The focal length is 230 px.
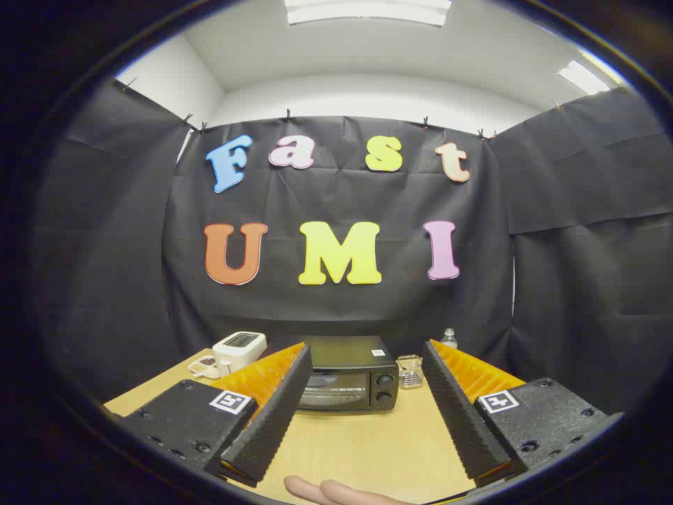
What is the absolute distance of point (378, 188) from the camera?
102.5 centimetres

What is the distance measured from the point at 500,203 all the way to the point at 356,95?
116.4 cm

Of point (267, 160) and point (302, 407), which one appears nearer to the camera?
point (302, 407)

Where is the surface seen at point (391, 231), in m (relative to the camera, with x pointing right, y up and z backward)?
(0.243, 0.110, -0.982)

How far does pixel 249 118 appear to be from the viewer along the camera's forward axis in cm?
110.2

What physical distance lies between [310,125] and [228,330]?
1.288m

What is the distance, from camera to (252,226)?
0.994 m

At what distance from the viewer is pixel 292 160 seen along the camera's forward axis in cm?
105.6

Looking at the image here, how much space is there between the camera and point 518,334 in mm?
748

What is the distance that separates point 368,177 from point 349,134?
342 millimetres

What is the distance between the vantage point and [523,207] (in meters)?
0.800

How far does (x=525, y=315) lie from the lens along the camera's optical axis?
2.410 ft

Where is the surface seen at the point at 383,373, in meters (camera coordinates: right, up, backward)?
(0.093, -0.306, -0.422)

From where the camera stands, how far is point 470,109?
1.029 meters

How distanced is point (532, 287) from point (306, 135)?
1469mm

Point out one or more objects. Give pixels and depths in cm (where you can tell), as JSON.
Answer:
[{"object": "wooden bench", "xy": [349, 449]}, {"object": "bottle", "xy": [449, 339], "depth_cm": 57.1}, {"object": "white appliance", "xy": [239, 347], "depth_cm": 59.4}, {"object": "toaster oven", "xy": [348, 382], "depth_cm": 43.2}, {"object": "small clear container", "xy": [410, 372]}]

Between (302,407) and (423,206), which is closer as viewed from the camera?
(302,407)

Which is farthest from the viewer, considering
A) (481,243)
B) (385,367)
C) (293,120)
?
(293,120)
